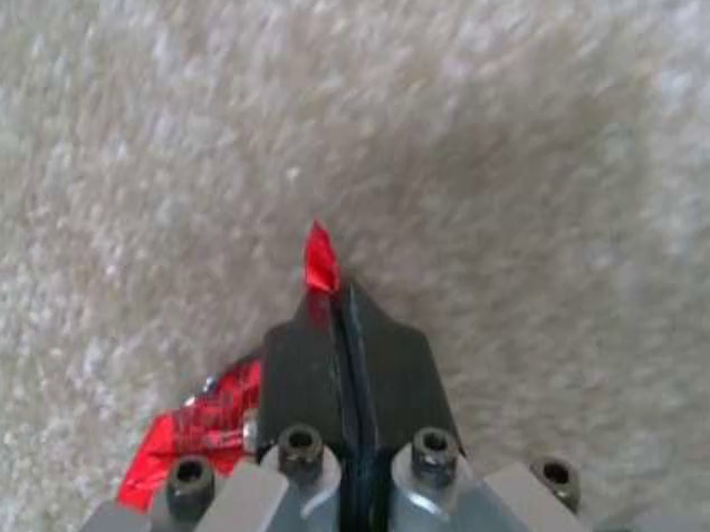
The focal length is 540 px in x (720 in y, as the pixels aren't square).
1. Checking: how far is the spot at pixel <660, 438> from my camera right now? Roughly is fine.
156 mm
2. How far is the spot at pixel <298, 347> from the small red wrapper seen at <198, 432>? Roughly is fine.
35 mm
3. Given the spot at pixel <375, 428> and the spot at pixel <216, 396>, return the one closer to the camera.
The spot at pixel <375, 428>
